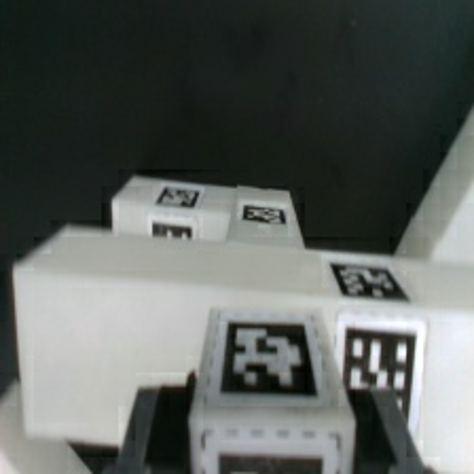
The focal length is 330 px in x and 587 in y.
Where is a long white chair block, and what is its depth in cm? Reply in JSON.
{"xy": [102, 316], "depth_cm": 10.3}
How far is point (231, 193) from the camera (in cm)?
18.7
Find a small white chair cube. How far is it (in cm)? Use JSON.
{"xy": [144, 206], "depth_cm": 16.3}
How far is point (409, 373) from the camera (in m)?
0.105
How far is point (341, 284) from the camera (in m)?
0.111
